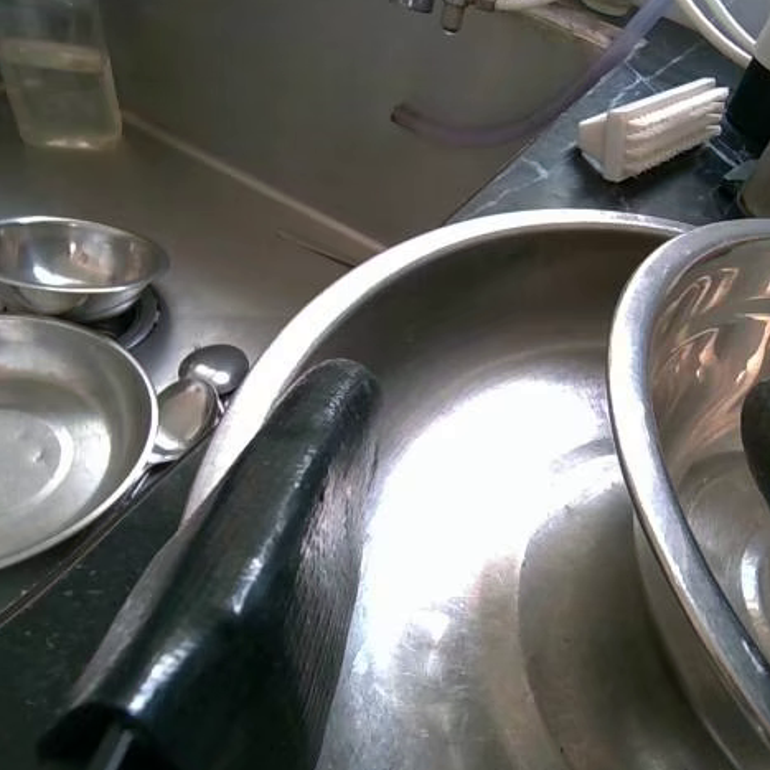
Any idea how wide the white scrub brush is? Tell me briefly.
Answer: The white scrub brush measures 0.024m across.
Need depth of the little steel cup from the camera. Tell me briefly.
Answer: The scene depth at the little steel cup is 0.446m.
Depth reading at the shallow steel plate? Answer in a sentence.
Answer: The distance between the lens and the shallow steel plate is 0.363m.
